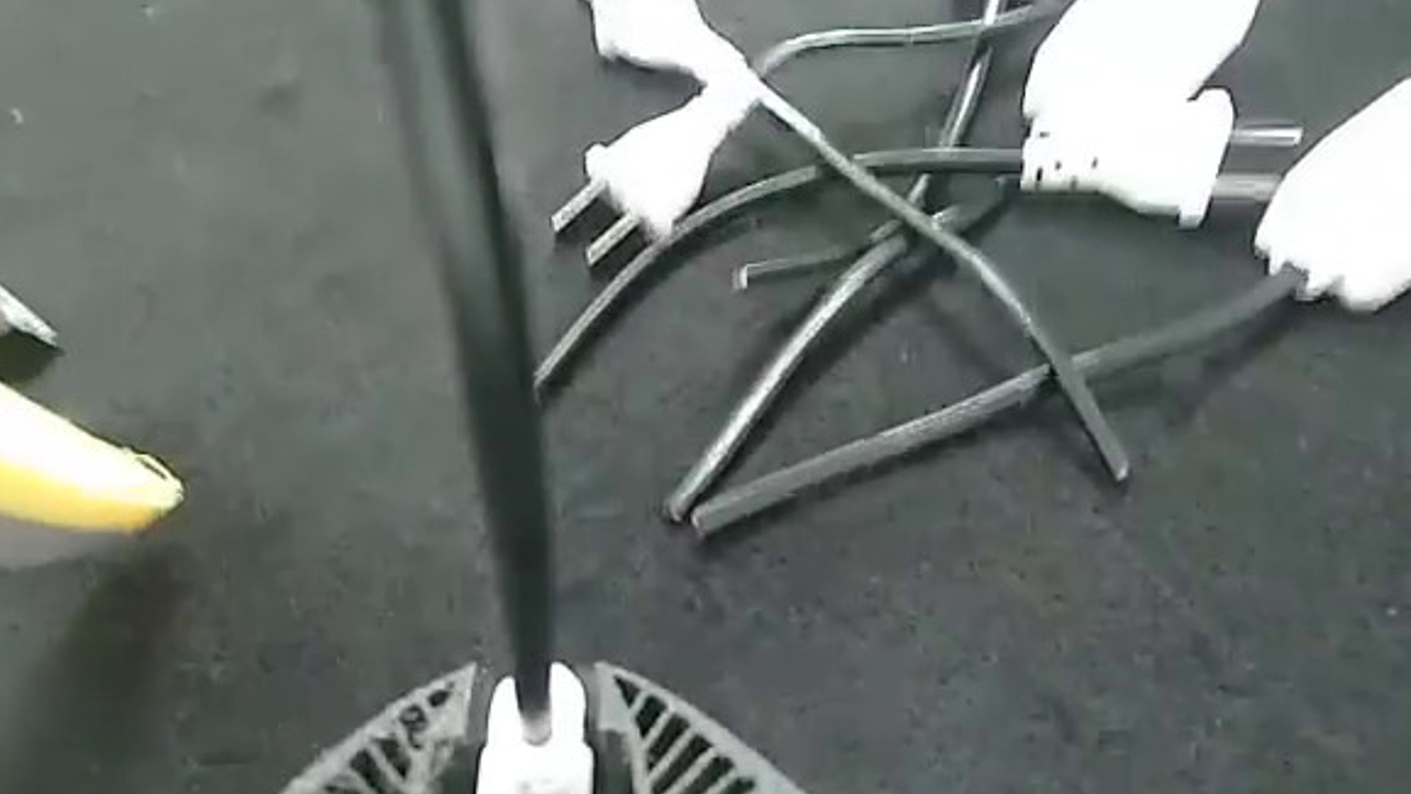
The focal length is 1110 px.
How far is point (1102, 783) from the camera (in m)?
0.17
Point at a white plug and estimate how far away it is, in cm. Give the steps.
Pixel: (1131, 45)
Edge pixels: (1038, 52), (1231, 52)
Size in pixels = 1231 - 1038 = 193 px
Physical size ≈ 4.5 cm
Distance from the camera = focal length · physical size / size in pixels = 1110 · 4.5 / 193 = 25.9 cm
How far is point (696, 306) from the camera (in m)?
0.23
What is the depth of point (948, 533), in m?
0.20
